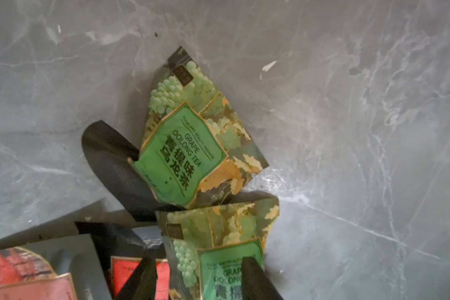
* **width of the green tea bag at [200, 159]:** 2.2 inches
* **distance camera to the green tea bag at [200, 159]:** 4.2 inches
